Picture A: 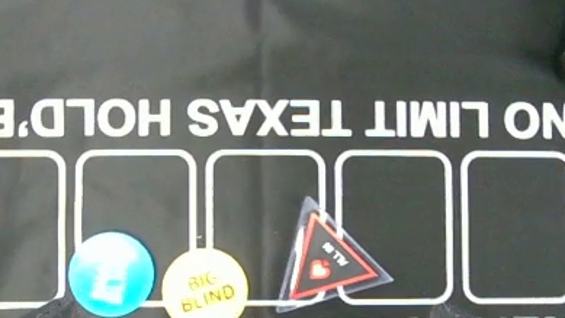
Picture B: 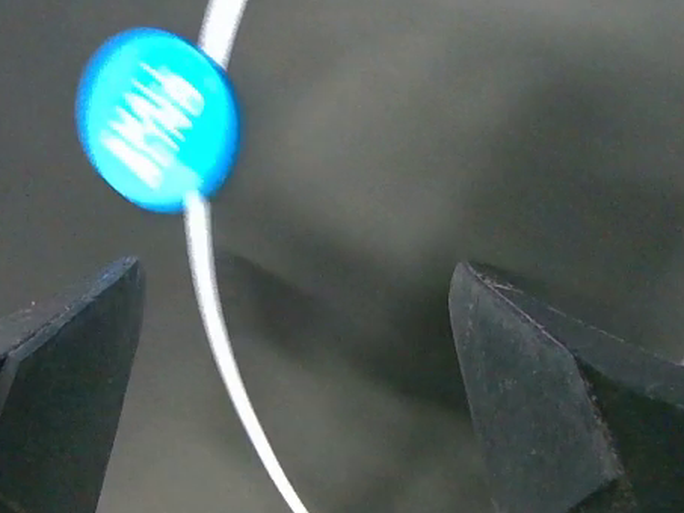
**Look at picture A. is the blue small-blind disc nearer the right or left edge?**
Left

